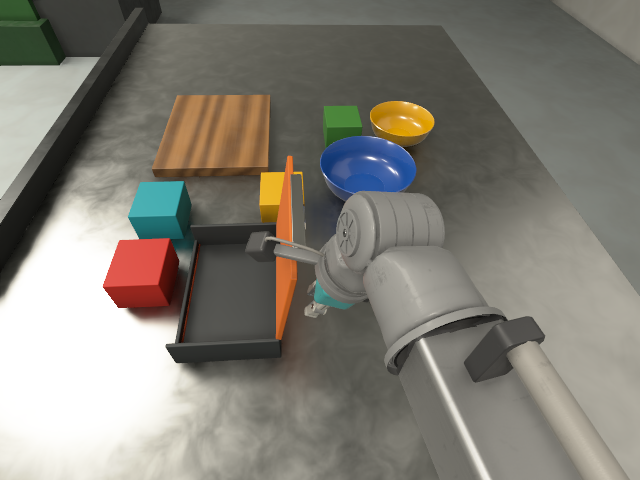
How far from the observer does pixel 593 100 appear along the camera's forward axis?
109.47 inches

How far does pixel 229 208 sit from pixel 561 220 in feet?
2.17

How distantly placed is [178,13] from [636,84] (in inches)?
161.83

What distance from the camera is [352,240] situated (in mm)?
286

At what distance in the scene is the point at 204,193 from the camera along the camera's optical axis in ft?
2.48

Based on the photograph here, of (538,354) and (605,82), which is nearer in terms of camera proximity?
(538,354)

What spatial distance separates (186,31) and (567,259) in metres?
1.33

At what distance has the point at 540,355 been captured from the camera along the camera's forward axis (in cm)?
16.3

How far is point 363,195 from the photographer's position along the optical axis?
0.29 meters

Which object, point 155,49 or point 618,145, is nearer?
point 155,49

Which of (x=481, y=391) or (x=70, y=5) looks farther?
(x=70, y=5)

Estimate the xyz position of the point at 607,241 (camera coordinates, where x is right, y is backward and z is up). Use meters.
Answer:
(1.440, -1.856, -0.008)

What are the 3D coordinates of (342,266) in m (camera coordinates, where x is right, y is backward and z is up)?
(0.019, -0.320, -0.023)

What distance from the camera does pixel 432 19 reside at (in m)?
3.76

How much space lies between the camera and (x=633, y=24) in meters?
3.25

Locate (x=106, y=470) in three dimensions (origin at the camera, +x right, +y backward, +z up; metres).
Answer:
(-0.254, -0.441, -0.274)

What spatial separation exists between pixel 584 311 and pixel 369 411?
1.304 ft

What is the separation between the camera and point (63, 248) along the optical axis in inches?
25.76

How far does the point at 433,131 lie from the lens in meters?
0.93

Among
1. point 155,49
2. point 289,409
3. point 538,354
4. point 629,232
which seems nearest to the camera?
point 538,354

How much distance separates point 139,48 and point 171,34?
137 millimetres

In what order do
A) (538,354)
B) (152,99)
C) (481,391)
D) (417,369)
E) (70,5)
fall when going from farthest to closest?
(70,5)
(152,99)
(417,369)
(481,391)
(538,354)

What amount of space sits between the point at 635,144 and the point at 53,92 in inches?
156.24
